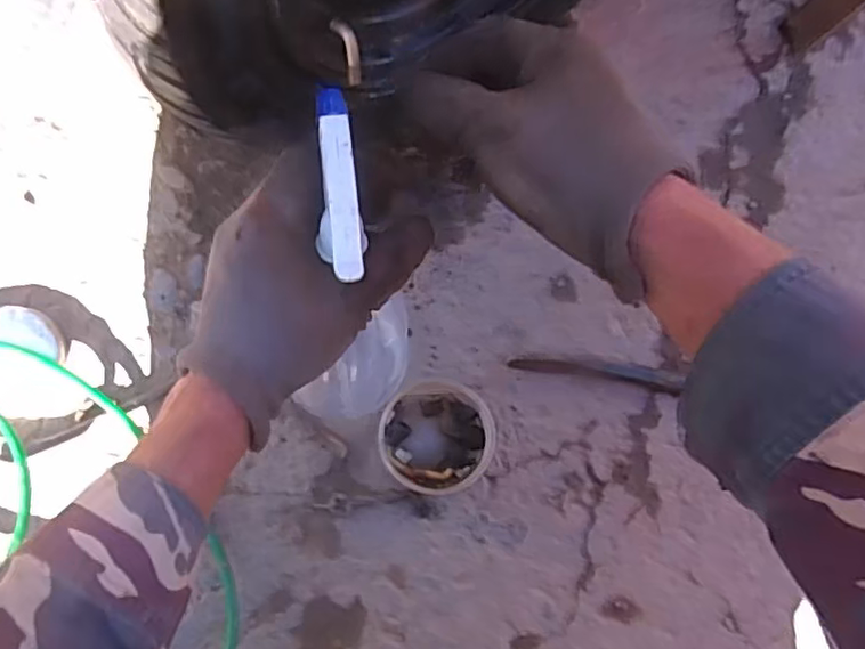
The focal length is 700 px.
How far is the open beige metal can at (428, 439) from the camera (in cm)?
54.5
